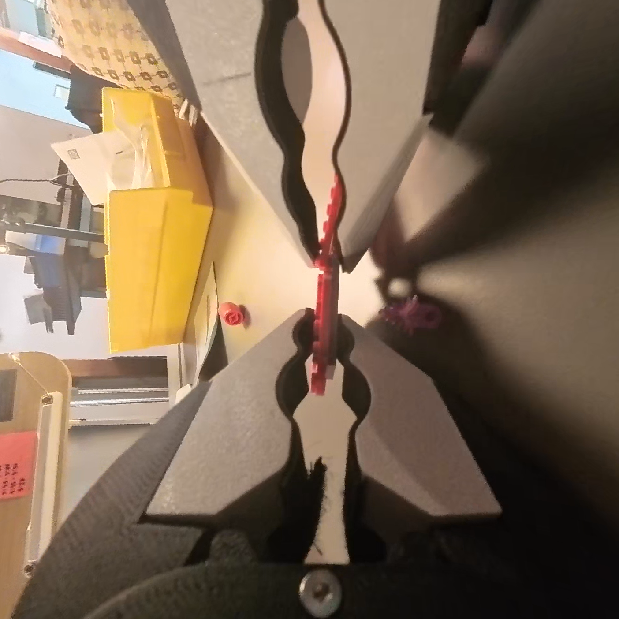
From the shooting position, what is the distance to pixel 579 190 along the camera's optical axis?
0.082 metres

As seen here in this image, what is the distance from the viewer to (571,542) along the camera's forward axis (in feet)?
0.176

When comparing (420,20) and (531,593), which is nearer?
(531,593)

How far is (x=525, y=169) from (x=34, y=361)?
1.946ft

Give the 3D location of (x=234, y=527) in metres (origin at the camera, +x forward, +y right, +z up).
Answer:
(0.060, -0.013, -0.039)

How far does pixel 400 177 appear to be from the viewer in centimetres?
11.1

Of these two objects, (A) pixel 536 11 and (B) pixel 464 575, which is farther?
(A) pixel 536 11

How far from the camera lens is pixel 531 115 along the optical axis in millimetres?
95

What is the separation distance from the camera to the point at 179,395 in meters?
0.560

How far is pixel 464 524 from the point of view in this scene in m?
0.058

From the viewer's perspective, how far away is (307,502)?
0.573ft

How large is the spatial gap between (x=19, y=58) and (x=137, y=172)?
7158 mm

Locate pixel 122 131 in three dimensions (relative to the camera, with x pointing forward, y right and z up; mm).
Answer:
(453, -216, 200)

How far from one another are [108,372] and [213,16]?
3.163m

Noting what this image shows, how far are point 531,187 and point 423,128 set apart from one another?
0.103ft

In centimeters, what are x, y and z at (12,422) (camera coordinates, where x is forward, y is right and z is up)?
(45.5, -37.6, -14.7)

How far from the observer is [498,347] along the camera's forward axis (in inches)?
3.69

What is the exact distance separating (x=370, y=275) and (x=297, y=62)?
0.253 ft

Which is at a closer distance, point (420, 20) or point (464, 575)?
point (464, 575)

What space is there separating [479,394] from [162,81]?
59.3cm

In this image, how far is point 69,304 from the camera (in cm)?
233.6
